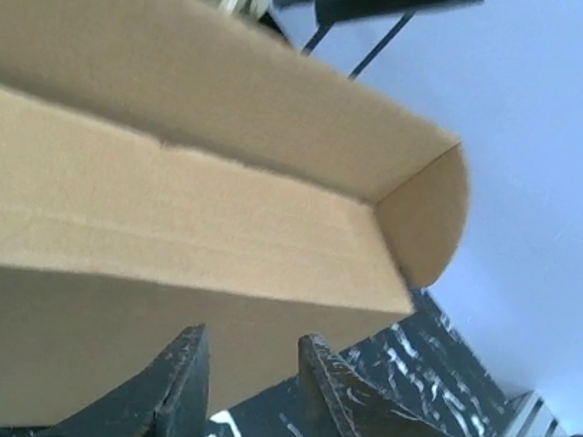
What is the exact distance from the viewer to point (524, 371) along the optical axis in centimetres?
71.4

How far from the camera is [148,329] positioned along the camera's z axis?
0.204 meters

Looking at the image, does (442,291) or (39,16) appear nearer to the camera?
(39,16)

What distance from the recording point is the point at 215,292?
0.627 ft

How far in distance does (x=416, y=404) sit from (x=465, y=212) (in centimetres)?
33.5

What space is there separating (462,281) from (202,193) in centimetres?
59.7

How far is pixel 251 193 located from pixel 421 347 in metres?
0.435

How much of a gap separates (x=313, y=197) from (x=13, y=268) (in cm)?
14.1

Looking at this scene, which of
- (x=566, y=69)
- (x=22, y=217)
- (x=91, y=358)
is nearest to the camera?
(x=22, y=217)

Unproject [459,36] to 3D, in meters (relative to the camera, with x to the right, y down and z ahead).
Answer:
(0.201, -0.216, 0.703)

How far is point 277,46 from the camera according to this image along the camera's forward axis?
19.4 cm

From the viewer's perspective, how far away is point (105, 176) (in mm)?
182

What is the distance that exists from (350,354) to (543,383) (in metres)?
0.332

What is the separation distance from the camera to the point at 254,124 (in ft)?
0.724

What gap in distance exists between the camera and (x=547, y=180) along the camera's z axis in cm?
67.0

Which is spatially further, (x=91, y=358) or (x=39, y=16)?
(x=91, y=358)

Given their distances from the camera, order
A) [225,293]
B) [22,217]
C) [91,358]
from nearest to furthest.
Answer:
[22,217] < [225,293] < [91,358]

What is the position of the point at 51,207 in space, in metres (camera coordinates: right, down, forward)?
(-0.071, -0.003, 0.162)

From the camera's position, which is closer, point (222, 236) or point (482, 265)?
point (222, 236)

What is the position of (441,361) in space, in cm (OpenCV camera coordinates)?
(16.5, 15.9, 61.5)

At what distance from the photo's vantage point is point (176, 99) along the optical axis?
0.199 m

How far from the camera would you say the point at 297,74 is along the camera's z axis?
0.206 m

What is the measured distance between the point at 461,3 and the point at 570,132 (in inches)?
16.69
